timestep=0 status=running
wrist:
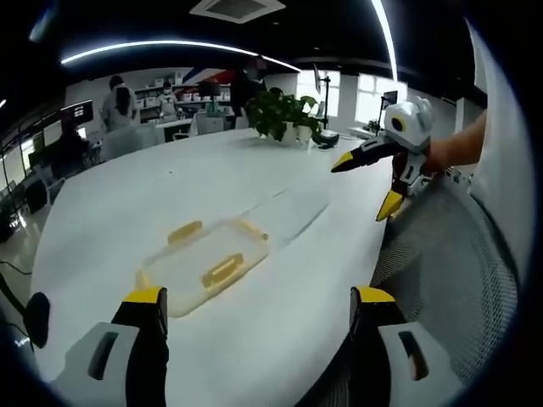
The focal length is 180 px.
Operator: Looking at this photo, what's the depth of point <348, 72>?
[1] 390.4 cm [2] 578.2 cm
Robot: 1
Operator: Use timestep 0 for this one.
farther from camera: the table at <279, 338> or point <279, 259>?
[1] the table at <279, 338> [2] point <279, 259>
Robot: 2
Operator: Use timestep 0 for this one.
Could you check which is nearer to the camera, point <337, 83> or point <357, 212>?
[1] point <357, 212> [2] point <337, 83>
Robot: 1
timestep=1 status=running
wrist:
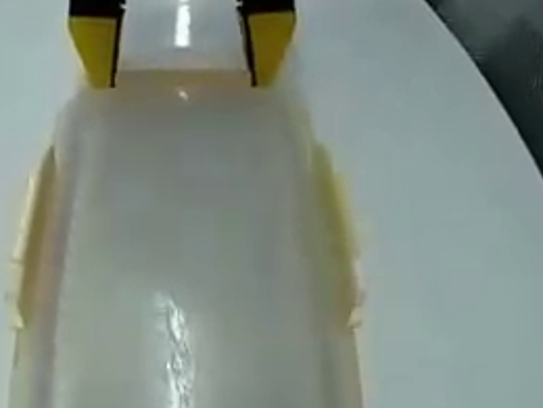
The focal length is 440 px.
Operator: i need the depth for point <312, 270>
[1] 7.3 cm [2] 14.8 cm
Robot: 2
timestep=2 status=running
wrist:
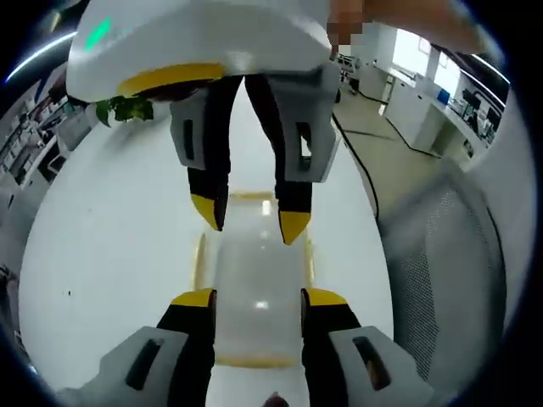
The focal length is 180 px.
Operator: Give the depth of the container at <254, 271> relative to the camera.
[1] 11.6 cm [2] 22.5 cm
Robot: 2
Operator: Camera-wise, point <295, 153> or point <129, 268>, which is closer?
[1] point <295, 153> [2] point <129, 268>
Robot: 1
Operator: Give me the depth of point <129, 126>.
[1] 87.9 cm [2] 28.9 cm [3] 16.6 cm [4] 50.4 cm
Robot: 4
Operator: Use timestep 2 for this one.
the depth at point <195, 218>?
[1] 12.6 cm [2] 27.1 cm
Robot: 2
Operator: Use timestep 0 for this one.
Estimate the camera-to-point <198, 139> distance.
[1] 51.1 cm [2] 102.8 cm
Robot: 2
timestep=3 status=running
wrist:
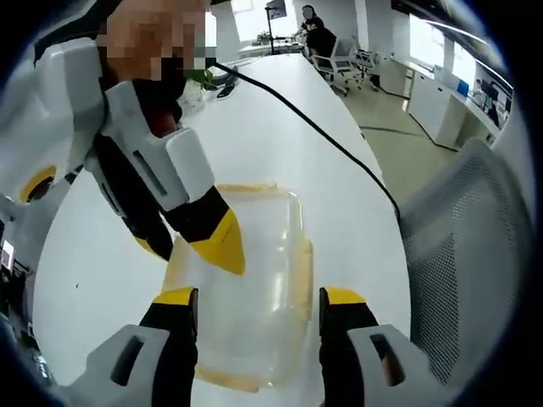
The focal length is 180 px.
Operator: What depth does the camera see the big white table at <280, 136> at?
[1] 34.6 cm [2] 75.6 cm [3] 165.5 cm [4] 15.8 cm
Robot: 1
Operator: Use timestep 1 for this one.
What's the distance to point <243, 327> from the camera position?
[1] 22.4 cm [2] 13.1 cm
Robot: 2
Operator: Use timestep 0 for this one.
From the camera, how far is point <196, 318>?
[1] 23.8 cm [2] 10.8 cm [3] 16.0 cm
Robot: 3
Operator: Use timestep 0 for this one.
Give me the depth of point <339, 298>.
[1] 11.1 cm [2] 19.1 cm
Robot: 2
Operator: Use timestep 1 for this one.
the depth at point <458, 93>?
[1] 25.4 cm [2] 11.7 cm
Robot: 1
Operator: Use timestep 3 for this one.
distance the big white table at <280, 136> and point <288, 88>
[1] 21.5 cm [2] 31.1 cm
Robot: 2
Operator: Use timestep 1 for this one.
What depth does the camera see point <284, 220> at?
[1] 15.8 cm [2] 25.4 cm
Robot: 1
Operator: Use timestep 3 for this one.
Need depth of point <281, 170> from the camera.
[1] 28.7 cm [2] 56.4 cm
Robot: 1
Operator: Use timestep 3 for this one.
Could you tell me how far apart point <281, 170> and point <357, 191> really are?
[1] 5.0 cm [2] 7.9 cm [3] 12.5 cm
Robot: 3
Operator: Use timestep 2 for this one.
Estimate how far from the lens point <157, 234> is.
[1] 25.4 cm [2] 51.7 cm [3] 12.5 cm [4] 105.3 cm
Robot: 1
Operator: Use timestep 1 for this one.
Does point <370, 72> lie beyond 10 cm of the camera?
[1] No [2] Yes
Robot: 2
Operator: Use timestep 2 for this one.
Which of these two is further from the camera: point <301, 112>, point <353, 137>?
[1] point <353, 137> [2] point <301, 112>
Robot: 1
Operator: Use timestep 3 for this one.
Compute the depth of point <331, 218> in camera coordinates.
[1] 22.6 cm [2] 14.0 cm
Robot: 1
